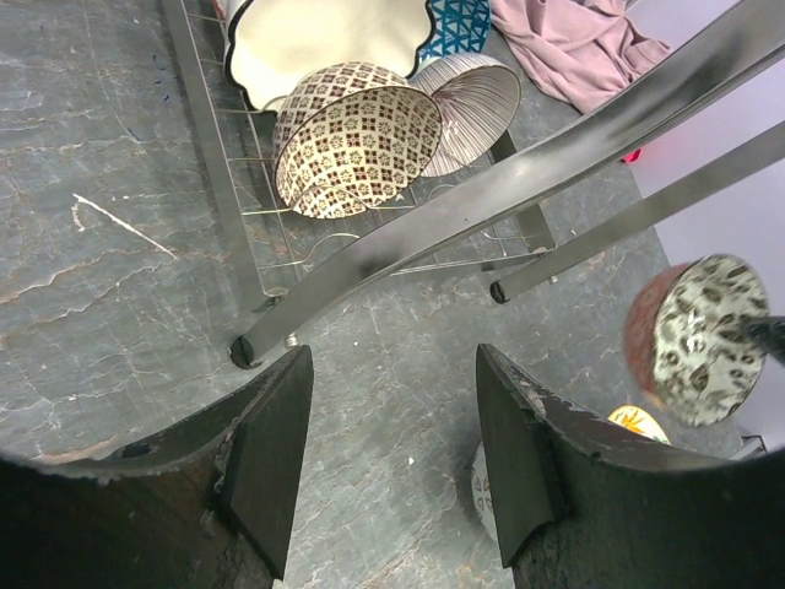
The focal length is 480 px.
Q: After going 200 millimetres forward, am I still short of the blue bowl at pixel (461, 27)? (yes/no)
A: Yes
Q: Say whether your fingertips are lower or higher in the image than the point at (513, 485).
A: Higher
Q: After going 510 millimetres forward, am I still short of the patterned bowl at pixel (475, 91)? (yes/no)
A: No
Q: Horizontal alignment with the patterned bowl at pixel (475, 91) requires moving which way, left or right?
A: right
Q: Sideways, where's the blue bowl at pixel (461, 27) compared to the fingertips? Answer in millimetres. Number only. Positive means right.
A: +58
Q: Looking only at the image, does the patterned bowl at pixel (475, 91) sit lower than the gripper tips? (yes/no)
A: No
